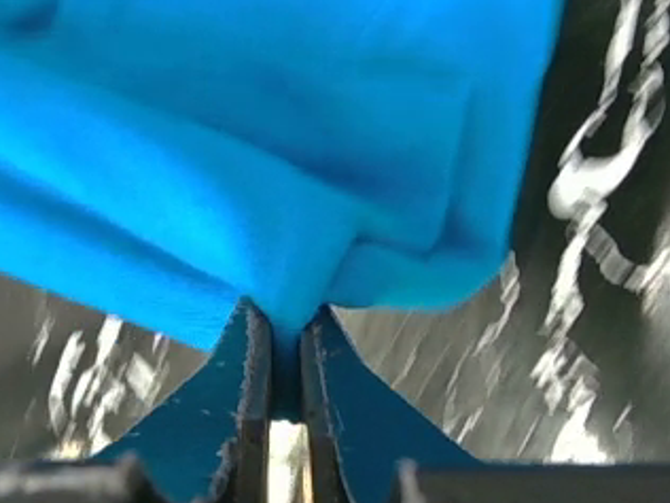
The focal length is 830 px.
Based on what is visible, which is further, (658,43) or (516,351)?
(516,351)

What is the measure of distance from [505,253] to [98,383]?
0.545 feet

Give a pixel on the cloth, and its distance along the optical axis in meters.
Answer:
(249, 13), 0.279 meters

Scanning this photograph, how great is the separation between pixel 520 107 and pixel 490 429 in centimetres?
10.6

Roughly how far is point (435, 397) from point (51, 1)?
0.20m

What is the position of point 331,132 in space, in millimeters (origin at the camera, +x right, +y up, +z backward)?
(-1, 38, -266)

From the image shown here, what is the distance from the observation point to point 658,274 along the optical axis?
0.847ft

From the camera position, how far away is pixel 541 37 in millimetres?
255

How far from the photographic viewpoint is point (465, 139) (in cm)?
26.0

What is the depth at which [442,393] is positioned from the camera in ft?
0.93

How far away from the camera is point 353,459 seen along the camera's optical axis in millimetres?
82

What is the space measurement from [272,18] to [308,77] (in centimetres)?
2.5

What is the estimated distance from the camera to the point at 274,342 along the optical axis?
0.14 metres

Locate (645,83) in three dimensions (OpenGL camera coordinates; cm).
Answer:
(9.4, 5.1, -25.3)

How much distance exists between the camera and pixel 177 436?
88 millimetres

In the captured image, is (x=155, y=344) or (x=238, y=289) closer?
(x=238, y=289)

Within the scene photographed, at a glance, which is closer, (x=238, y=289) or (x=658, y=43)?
(x=238, y=289)

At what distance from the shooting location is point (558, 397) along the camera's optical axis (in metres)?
0.27
